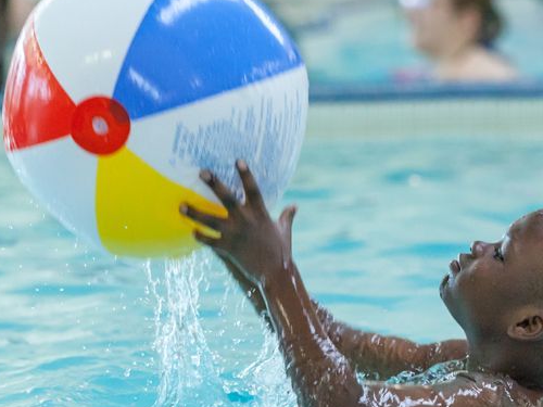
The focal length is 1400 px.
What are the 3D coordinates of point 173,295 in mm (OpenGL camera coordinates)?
(-231, -217, -3306)

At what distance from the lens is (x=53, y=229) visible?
4.98 meters

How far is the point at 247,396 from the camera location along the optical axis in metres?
3.17

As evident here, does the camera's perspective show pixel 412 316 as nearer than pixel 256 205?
No

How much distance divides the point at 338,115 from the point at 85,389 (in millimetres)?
3733

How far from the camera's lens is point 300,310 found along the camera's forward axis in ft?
8.30

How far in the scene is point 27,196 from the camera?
18.3 feet

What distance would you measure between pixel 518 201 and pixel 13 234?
75.3 inches

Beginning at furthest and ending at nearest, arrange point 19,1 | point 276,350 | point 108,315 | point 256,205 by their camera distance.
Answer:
point 19,1 → point 108,315 → point 276,350 → point 256,205

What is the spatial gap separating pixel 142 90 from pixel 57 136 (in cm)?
18

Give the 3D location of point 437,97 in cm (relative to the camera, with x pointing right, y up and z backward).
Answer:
(83, 53, -697)

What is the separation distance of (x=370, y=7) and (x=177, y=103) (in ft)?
28.6

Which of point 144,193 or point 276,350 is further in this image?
point 276,350

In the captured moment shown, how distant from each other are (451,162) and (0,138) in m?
2.07

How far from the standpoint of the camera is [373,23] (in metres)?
11.8

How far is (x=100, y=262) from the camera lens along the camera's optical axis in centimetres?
451

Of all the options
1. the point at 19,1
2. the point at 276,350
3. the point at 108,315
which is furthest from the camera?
the point at 19,1

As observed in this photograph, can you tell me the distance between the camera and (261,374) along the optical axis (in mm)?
3233

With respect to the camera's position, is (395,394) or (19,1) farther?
(19,1)

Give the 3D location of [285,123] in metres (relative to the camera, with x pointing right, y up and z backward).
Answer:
(0.03, 0.15, -2.59)

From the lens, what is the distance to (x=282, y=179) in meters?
2.63

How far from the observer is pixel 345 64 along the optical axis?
1008 centimetres

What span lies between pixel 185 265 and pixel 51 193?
0.45 metres
